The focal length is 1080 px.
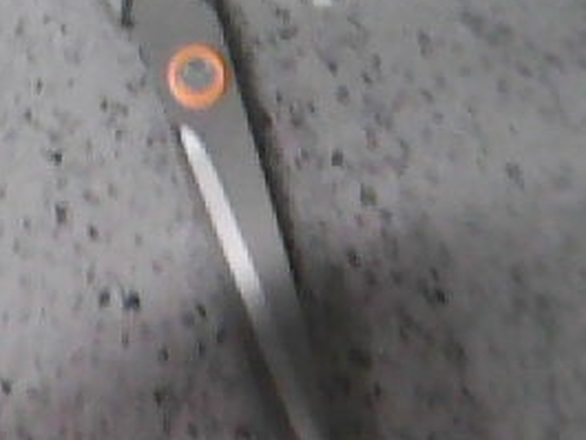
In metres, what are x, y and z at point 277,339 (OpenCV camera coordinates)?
(-0.003, 0.021, 0.194)

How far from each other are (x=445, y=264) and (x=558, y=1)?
0.056m

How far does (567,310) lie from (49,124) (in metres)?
0.103

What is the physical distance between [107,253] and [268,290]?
0.032 metres

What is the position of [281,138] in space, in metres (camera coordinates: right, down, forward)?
(-0.002, -0.016, 0.207)

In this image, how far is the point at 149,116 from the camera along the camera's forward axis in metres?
0.205

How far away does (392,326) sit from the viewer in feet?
0.672

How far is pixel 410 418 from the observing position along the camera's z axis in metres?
0.203

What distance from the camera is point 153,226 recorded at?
20.2 centimetres

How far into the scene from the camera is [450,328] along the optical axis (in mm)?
206

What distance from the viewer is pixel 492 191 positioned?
211 mm

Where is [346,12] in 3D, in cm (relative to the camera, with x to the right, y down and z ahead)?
(1.0, -4.0, 21.2)

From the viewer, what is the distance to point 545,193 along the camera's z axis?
0.212 m

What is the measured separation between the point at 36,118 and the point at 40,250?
0.025 m

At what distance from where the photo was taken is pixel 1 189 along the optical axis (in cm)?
20.0

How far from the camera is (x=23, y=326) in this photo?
0.645 ft

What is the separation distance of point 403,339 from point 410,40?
0.057 m

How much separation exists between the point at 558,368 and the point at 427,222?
0.036 m
